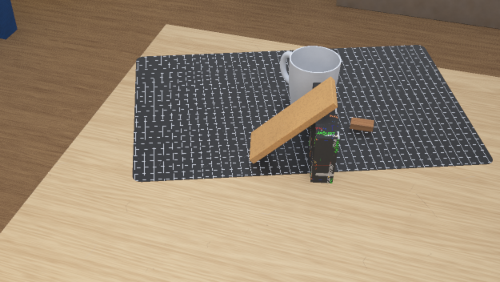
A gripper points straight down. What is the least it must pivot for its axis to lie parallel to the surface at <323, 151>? 0 degrees
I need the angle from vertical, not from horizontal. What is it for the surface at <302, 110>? 46 degrees
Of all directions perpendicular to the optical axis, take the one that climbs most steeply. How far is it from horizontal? 52 degrees
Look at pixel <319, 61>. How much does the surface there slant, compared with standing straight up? 3 degrees
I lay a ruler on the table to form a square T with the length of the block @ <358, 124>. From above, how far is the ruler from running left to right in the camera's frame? 80 degrees
